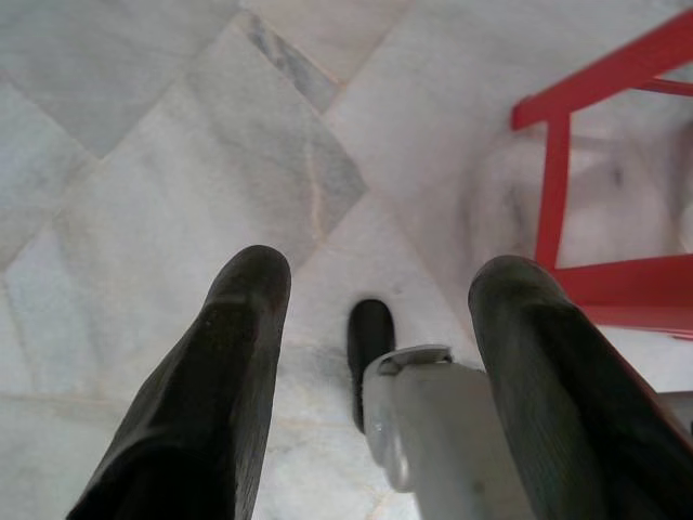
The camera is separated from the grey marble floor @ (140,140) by 65.2 centimeters.
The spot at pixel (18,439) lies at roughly 63.8 centimeters from the camera.
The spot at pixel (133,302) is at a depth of 64.8 centimeters.
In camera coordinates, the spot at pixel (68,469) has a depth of 64.1 centimeters.
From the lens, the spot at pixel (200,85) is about 65.6 centimeters away.
